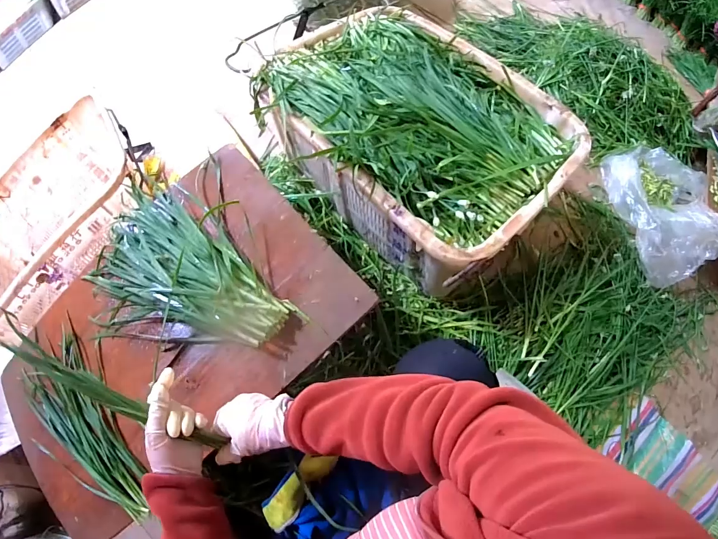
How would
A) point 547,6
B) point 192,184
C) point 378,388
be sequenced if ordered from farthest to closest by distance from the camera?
1. point 547,6
2. point 192,184
3. point 378,388

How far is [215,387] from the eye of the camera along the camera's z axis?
1.688 feet

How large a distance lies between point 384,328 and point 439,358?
0.421 m

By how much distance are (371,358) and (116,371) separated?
0.531 meters

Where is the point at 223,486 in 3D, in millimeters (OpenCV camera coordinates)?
(-303, 466, 683)

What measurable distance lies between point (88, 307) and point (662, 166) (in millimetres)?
1619

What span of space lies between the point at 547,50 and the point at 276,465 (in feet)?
5.224

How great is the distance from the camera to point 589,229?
96.4 centimetres

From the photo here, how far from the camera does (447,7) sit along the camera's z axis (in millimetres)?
1468

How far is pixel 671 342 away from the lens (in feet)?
2.665

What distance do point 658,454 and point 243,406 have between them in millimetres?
1005

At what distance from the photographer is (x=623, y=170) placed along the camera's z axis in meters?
0.906

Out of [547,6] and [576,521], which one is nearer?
[576,521]

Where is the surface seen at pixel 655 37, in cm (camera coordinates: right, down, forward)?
(177.3, -140.2, 144.5)

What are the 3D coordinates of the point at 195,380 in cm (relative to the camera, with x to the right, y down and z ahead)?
(-24.9, 16.7, 51.9)

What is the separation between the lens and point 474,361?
1.477ft

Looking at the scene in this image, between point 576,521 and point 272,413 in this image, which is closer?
point 576,521

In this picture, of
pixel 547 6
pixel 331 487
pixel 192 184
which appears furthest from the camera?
pixel 547 6

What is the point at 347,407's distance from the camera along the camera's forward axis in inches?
14.05

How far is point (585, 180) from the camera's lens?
1059 mm

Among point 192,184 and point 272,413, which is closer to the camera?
point 272,413

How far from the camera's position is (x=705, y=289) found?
0.868m

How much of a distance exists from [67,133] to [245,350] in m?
0.966
